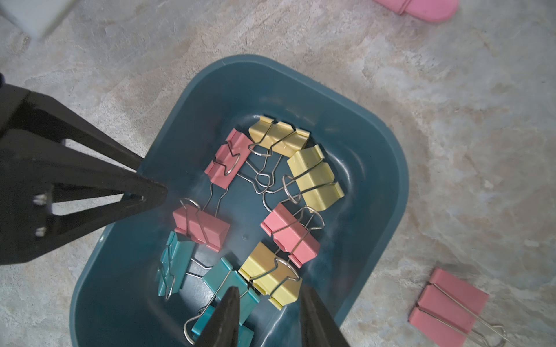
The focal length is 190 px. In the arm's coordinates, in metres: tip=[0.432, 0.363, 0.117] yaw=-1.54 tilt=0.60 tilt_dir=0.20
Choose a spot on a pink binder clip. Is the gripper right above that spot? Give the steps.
Pink binder clip: at (197, 224)
Going straight down, the gripper lands at: (281, 256)
Offset right in the image ≈ -0.075 m
Offset up in the image ≈ 0.026 m
Image right, in the arm's axes = (cos(yaw), sin(yaw)) = (cos(-1.54), sin(-1.54)) = (0.031, -1.000)
Image up, in the arm's axes = (-sin(yaw), cos(yaw)) = (1.000, 0.031)
Move = offset right · image right + offset up · image up = -0.075 · (0.031, -1.000) + 0.026 · (1.000, 0.031) = (0.024, 0.076) m
Target = tip + move = (0.432, 0.363) + (0.024, 0.076) = (0.456, 0.439) m
Length of the move = √(0.024² + 0.076²) = 0.080 m
Lined up (within 0.02 m)? 0.080 ≥ 0.02, so no
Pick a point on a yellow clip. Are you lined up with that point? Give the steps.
Yellow clip: at (276, 135)
Going straight down, the gripper lands at: (281, 256)
Offset right in the image ≈ -0.003 m
Offset up in the image ≈ 0.100 m
Image right, in the arm's axes = (cos(yaw), sin(yaw)) = (cos(-1.54), sin(-1.54)) = (0.031, -1.000)
Image up, in the arm's axes = (-sin(yaw), cos(yaw)) = (1.000, 0.031)
Move = offset right · image right + offset up · image up = -0.003 · (0.031, -1.000) + 0.100 · (1.000, 0.031) = (0.100, 0.006) m
Target = tip + move = (0.432, 0.363) + (0.100, 0.006) = (0.532, 0.369) m
Length of the move = √(0.100² + 0.006²) = 0.100 m
Lined up (within 0.02 m)? 0.100 ≥ 0.02, so no
